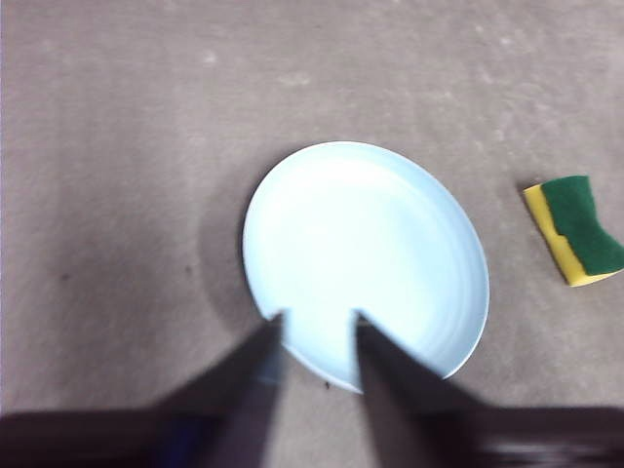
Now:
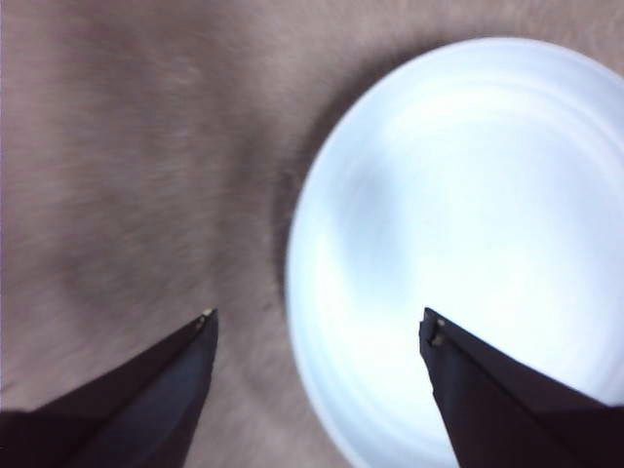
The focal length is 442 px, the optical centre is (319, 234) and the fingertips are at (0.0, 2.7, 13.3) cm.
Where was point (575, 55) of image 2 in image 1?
[400, 156]
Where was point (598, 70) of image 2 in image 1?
[414, 165]
